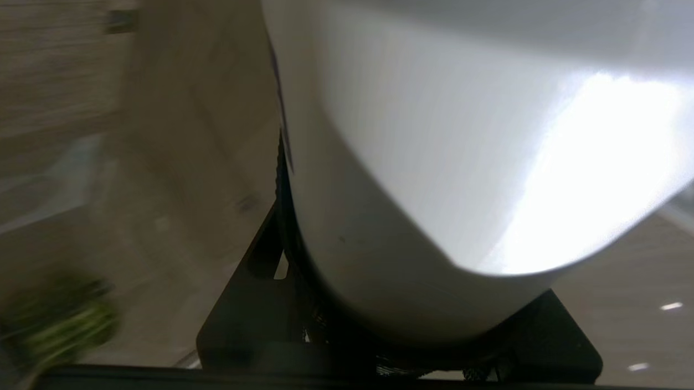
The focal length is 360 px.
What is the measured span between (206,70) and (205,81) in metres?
0.030

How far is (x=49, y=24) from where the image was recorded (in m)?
0.857

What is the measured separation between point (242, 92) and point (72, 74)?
0.627 meters

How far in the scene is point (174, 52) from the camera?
961 millimetres

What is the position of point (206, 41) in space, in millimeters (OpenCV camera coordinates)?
(-340, -370, 845)

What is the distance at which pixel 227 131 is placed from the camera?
93.6 cm

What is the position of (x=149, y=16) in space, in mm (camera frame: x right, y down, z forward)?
(-552, -497, 971)

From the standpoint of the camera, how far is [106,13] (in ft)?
3.062

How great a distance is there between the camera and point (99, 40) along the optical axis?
3.293ft

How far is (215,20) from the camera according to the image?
787 millimetres

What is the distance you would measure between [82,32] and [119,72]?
249 mm

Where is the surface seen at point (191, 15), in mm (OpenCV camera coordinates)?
(-372, -432, 838)

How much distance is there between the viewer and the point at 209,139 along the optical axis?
100.6 cm

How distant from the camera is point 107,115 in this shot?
1309mm

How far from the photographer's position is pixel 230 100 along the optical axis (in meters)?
0.880
